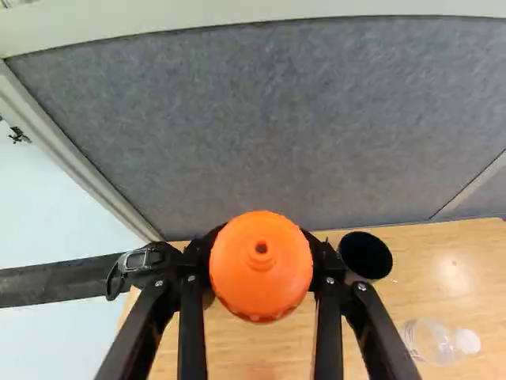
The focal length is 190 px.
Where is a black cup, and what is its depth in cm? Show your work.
Pixel: (366, 256)
Edge pixels: (359, 231), (371, 281)
Apparent size = √((371 - 359)² + (281 - 231)²) = 51 px
Physical size ≈ 10.0 cm
Depth = focal length · physical size / apparent size = 190 · 10.0 / 51 = 37.3 cm
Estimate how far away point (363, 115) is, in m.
0.306
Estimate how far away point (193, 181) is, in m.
0.397
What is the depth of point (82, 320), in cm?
104.7
